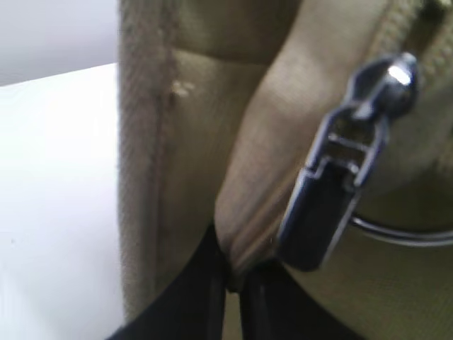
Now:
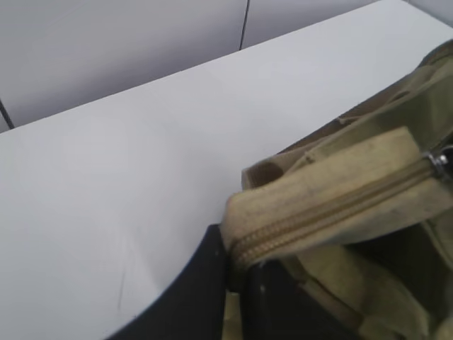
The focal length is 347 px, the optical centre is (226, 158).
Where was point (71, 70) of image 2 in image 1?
out of view
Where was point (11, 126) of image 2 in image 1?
out of view
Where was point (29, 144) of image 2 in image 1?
out of view
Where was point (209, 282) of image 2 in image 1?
on the gripper
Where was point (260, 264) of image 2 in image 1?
on the gripper
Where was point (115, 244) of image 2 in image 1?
out of view
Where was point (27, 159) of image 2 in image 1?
out of view
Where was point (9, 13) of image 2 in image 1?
out of view
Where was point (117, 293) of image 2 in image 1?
out of view
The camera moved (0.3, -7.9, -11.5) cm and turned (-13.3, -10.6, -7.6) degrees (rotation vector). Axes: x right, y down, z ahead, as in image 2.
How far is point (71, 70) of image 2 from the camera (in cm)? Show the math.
Same point in image 1: out of view, so can't triangulate
Estimated depth ≈ 40.6 cm
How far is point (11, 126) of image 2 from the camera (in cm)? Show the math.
Same point in image 1: out of view, so can't triangulate
Estimated depth ≈ 40.1 cm
